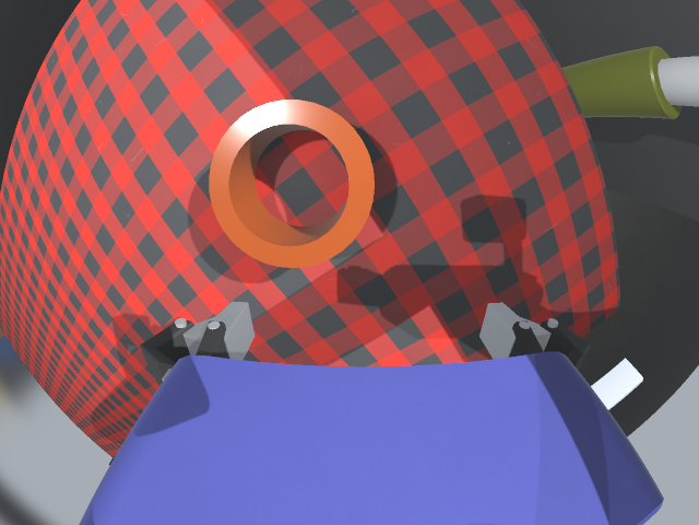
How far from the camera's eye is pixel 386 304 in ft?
0.80

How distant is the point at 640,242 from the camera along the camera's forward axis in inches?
35.25

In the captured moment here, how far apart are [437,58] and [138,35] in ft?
0.91

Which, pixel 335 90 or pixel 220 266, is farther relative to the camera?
pixel 220 266

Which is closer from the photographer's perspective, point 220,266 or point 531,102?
point 531,102

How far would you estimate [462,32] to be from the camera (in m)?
0.15

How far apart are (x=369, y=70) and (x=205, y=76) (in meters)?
0.13

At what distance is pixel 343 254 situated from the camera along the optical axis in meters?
0.23

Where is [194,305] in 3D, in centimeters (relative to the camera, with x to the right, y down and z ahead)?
(-15.8, 4.4, 25.3)

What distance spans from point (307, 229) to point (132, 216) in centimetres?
18.6

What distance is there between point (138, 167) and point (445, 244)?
0.947ft

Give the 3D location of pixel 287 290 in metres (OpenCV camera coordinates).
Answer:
(-0.055, 0.025, 0.241)

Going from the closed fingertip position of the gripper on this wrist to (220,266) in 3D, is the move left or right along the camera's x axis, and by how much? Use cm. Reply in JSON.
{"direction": "left", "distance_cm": 12.6}

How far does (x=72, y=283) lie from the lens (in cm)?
25.5

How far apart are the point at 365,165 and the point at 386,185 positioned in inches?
2.11

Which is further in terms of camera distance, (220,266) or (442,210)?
(220,266)

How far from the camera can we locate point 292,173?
203 millimetres

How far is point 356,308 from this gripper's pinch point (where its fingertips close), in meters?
0.13

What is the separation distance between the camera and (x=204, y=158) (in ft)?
0.65

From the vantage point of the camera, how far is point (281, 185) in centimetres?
20.6

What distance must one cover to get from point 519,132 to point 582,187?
0.296 ft

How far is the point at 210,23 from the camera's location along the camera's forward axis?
15.1 centimetres

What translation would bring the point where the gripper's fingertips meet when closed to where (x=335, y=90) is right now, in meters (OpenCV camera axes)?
(-0.019, -0.152, 0.064)

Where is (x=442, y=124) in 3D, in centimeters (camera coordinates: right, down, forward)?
(7.0, -10.4, 18.4)
